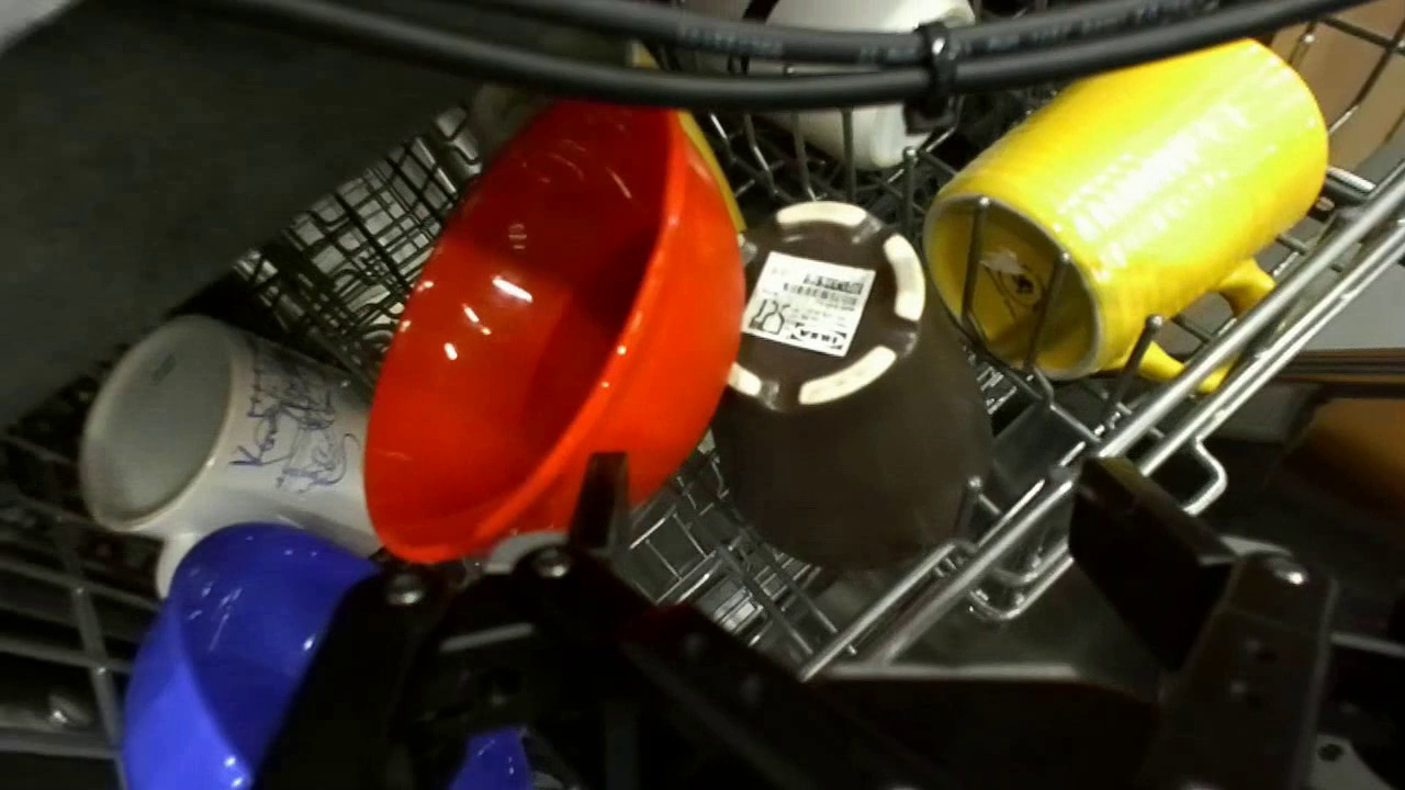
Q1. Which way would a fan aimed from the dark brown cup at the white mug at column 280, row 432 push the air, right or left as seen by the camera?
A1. left

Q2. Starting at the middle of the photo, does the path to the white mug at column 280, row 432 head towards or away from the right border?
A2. away from

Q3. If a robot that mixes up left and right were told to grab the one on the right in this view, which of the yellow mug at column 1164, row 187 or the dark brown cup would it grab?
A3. the dark brown cup

